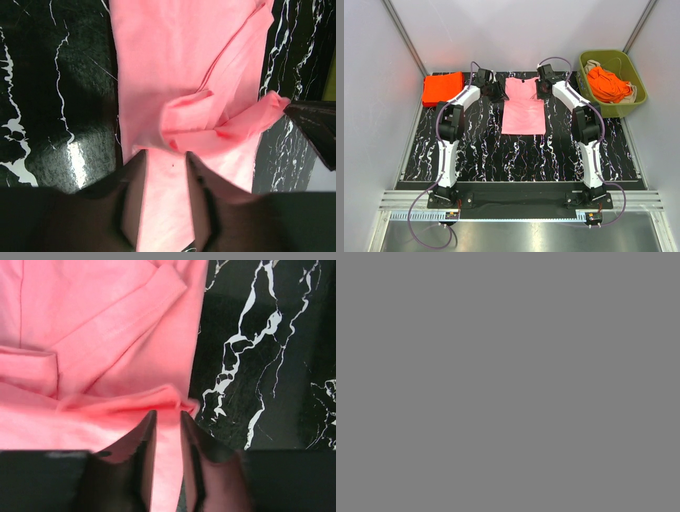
If we only count the gripper's forward direction, how far is the pink cloth at [178, 63] from the fingertips?
8.5 cm in the pointing direction.
is the pink cloth at [178, 63] on the gripper's right side
yes
